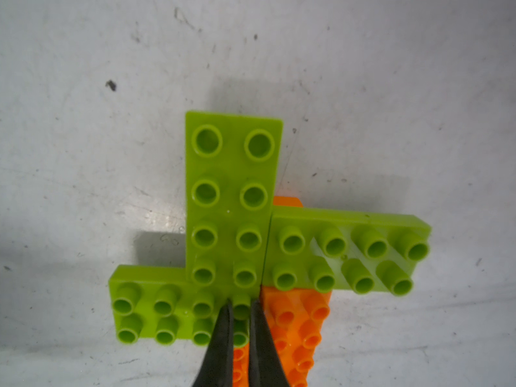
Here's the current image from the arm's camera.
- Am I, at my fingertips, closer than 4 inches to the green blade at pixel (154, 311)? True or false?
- true
